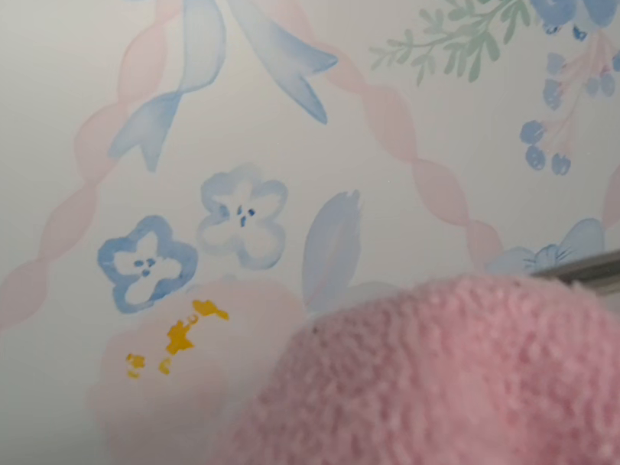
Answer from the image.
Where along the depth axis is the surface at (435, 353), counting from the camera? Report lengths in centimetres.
6.4 centimetres

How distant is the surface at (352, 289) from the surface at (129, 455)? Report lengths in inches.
7.6 inches

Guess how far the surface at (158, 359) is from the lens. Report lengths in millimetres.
376 millimetres

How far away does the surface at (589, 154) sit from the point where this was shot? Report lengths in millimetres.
495 millimetres

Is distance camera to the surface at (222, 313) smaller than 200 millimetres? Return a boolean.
false

